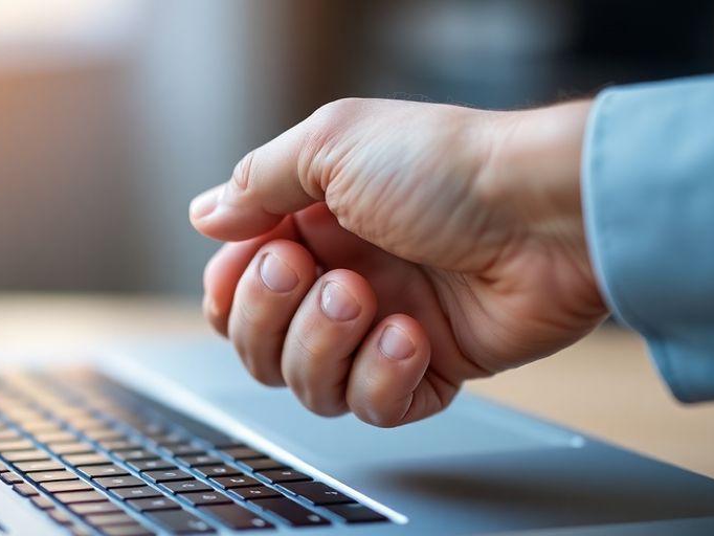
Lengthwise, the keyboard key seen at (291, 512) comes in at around 1.8 centimeters.
